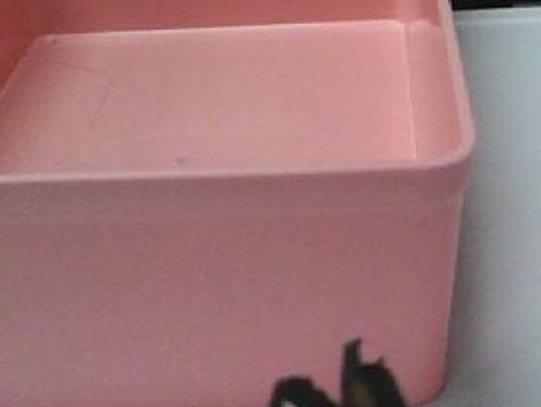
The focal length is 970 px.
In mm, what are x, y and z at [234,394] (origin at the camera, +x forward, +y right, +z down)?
(323, -12, 62)

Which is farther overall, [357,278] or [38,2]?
[38,2]

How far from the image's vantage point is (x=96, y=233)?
0.923 ft

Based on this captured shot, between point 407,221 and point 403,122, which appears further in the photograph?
point 403,122

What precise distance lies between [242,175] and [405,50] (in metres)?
0.288

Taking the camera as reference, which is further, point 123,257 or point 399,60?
point 399,60

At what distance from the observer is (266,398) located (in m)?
0.323

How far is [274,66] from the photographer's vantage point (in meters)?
0.530

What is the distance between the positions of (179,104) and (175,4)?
9.0 centimetres

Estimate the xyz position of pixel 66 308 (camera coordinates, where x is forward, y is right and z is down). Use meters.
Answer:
(0.302, -0.062, 0.032)

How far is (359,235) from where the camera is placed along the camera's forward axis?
0.909 ft

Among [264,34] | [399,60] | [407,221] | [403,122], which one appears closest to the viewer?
[407,221]

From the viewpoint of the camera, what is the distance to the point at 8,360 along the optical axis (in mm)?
318

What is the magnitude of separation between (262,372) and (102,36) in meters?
0.318

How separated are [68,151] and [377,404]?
0.392 metres

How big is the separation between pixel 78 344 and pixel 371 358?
92 millimetres

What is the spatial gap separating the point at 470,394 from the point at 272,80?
0.239m

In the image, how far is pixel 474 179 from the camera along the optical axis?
0.432 meters

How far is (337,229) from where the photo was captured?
276 millimetres

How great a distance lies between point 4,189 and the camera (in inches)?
10.72

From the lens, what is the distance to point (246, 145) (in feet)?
1.528

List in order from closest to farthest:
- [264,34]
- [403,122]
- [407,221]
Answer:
[407,221] < [403,122] < [264,34]

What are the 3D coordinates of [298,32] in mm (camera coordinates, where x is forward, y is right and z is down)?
(561, 16, -98)
